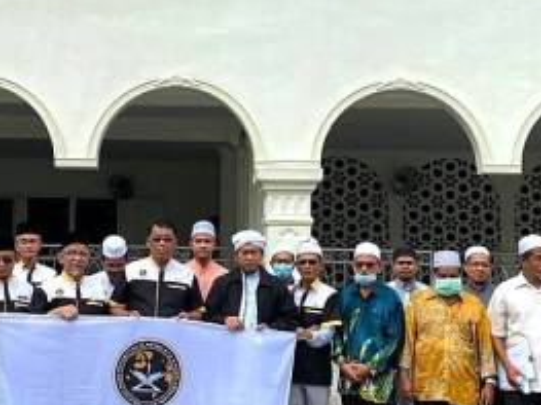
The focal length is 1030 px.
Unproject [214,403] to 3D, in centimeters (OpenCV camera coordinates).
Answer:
(-32, 116, 593)

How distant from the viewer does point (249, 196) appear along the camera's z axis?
13227 mm

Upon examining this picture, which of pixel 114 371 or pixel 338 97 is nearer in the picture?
pixel 114 371

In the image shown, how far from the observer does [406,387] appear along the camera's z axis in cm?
592

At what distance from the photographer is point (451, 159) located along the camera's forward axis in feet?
51.3

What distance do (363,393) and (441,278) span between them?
2.59 feet

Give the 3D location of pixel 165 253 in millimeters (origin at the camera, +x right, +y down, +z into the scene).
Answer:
(-619, 303, 6018)

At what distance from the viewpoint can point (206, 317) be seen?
6.07 meters

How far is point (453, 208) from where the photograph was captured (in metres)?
15.5

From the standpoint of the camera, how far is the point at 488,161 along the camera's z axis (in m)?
10.4

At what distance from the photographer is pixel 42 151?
15.2 metres

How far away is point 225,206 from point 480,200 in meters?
3.80

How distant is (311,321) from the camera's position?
615cm

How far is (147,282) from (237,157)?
8345 millimetres

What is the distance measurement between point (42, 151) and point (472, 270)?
1007 cm

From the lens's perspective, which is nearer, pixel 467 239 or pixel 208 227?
pixel 208 227

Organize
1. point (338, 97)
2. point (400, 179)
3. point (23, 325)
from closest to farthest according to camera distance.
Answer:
point (23, 325), point (338, 97), point (400, 179)

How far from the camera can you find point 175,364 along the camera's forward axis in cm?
592

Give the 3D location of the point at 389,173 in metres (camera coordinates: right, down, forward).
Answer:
(1.76, -0.43, 15.41)

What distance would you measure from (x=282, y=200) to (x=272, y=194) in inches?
4.7

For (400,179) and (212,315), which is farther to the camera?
(400,179)

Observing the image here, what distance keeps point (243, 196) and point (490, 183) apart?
4054 millimetres

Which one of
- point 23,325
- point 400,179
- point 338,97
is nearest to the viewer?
point 23,325
